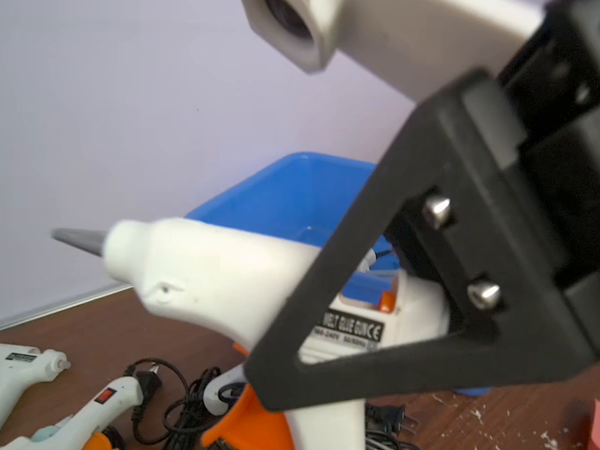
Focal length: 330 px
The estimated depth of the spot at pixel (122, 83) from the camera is 44 cm.
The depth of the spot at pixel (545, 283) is 6 cm.
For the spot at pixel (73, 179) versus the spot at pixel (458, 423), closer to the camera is the spot at pixel (458, 423).
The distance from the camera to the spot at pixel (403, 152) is 7 cm.
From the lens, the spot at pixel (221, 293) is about 9 cm away.
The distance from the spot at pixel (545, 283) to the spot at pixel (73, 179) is 50 cm.
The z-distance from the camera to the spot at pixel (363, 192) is 8 cm.
